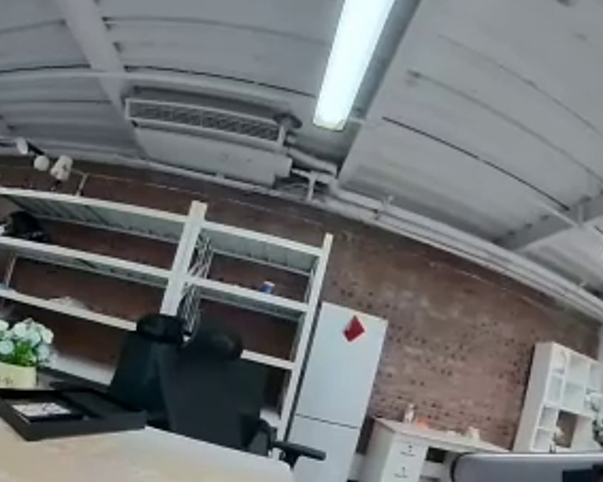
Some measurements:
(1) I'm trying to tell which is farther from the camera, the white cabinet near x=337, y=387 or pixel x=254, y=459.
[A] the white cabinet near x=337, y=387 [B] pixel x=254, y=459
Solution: A
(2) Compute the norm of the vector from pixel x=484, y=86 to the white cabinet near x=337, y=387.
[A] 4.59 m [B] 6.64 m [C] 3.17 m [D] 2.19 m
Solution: D
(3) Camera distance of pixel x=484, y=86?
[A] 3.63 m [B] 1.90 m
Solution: B
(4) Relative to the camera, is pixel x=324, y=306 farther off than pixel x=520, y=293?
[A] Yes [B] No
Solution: B
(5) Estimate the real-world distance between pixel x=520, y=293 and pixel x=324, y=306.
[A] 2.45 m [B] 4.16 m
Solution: A
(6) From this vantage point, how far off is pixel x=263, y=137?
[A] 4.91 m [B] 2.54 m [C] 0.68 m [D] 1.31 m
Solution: B
